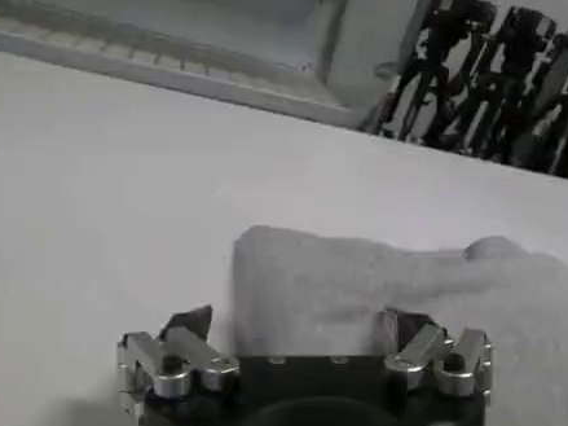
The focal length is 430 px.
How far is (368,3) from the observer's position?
1.17 meters

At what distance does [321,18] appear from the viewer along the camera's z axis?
1.27 meters

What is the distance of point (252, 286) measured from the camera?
262mm

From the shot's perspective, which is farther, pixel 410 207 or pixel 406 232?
pixel 410 207

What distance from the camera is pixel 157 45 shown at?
1099 millimetres

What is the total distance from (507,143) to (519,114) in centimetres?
10.4

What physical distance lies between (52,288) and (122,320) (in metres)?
0.04

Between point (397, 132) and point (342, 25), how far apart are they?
362 mm

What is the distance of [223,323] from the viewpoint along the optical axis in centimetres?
23.0

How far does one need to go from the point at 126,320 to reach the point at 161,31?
1.18 m

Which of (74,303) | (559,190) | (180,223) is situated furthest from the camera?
(559,190)

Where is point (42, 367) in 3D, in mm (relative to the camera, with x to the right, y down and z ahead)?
(-103, 66, 179)

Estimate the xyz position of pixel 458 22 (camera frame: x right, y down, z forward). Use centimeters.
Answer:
(45.0, -49.1, 110.6)

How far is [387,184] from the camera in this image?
0.49 metres

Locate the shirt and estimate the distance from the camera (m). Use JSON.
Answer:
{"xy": [480, 319], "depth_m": 0.283}

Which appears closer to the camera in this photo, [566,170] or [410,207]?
[410,207]

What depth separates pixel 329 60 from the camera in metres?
1.32

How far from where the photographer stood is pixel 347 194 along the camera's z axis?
1.414 ft
